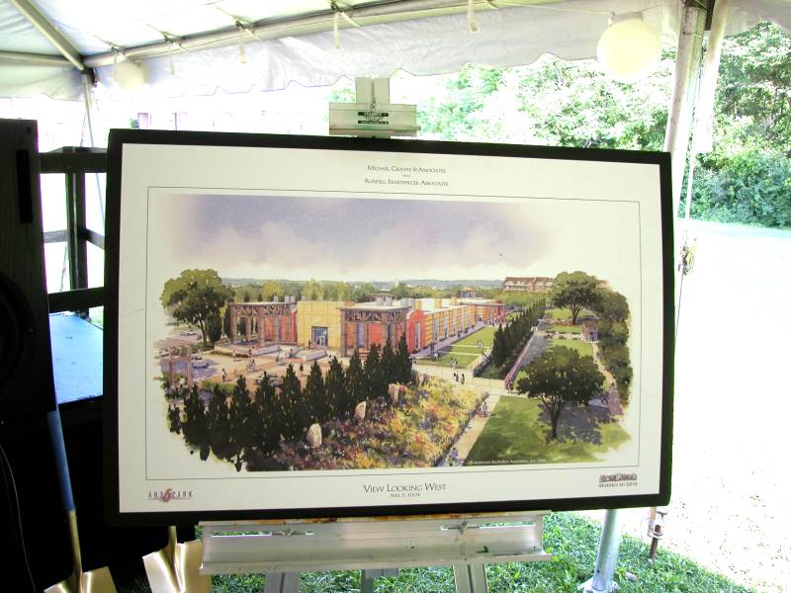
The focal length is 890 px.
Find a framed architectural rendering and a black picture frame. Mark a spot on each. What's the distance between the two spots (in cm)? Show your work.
Framed architectural rendering: at (382, 328), depth ≈ 147.5 cm
Black picture frame: at (373, 145), depth ≈ 146.0 cm
Gap in the image plane ≈ 30.2 cm
Depth gap = 147.5 − 146.0 = 1.5 cm
Total distance = √(gap in the image plane² + depth gap²) = √(30.2² + 1.5²) = 30.2 cm
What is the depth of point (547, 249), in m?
1.514
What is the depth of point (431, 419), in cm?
147.9
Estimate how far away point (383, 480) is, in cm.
145.8
